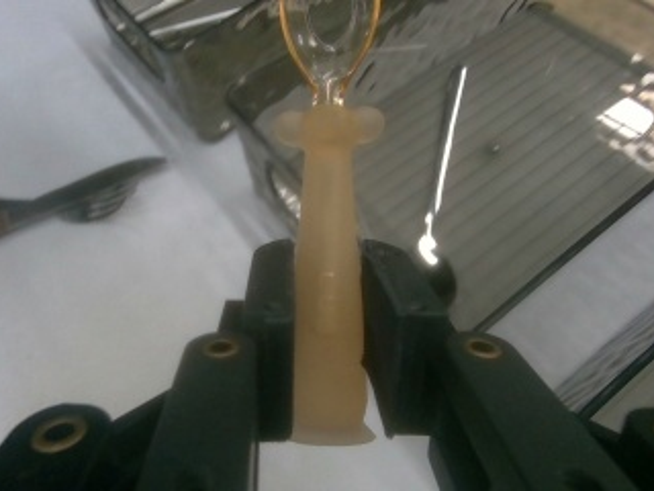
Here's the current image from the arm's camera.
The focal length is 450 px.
Input: Report the depth value at pixel [352, 291]. Roughly is fine.
Output: approx. 8 cm
Input: I need to know which of pixel [540, 29] and pixel [401, 35] is farther from the camera.
Output: pixel [540, 29]
Input: I want to know how far pixel [170, 297] is from the camera. Roughly is fine.
Output: approx. 24 cm
Input: How far off is pixel [129, 97] from whoever took this picture? Roughly is fine.
Output: approx. 31 cm
Input: How far back from the lens is pixel [352, 217]? Roughly is fine.
Output: approx. 9 cm
Input: What's the z-distance of pixel [323, 279] from the camera? Roughly is fine.
Output: approx. 8 cm
